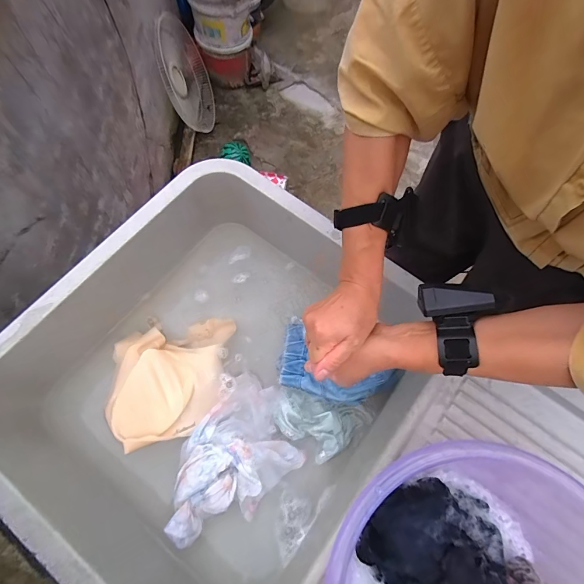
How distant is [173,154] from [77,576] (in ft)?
5.089

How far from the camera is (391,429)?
56.4 cm

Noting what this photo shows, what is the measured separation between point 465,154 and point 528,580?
0.521m

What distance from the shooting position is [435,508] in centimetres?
37.1

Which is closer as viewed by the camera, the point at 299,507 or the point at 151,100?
the point at 299,507

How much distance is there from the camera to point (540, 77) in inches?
9.21

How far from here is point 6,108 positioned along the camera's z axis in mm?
644

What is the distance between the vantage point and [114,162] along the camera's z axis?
1.043 meters

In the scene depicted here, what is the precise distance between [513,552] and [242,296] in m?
0.529

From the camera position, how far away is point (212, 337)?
25.65 inches

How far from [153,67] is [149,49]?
0.187ft

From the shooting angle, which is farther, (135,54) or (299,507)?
(135,54)

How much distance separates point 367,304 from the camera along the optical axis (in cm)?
37.0

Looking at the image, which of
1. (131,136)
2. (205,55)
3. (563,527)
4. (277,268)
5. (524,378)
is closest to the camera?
(524,378)

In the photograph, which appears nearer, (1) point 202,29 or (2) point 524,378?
(2) point 524,378

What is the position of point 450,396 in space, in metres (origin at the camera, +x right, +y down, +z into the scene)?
(0.225, 0.149, 0.488)

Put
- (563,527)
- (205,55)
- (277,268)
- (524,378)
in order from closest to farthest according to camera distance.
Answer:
(524,378) → (563,527) → (277,268) → (205,55)

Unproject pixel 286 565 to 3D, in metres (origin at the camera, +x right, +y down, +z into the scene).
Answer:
(-0.008, 0.390, 0.490)

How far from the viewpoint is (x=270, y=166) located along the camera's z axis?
1616mm

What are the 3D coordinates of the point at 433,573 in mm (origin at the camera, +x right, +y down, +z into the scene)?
(142, 284, 347)

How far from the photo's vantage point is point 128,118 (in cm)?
114.7

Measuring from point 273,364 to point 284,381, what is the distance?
44 mm

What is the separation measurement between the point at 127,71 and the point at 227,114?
0.750 m
